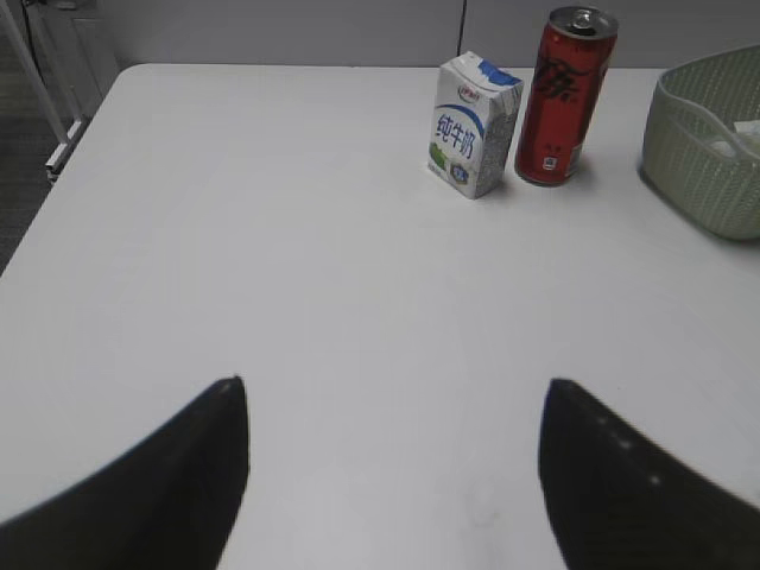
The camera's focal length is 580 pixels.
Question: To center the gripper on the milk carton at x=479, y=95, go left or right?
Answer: I'm going with right.

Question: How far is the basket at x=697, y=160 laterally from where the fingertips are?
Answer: 24.2 cm to the right to line up with the basket.

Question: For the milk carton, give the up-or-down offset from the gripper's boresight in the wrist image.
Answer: You need 3.4 cm up.

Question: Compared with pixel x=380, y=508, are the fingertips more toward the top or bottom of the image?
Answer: The fingertips are closer to the top edge than pixel x=380, y=508.

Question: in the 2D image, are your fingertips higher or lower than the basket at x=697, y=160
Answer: In the 2D image, the fingertips appear lower than the basket at x=697, y=160.

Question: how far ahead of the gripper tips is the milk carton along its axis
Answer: I'd say 35.8 cm.

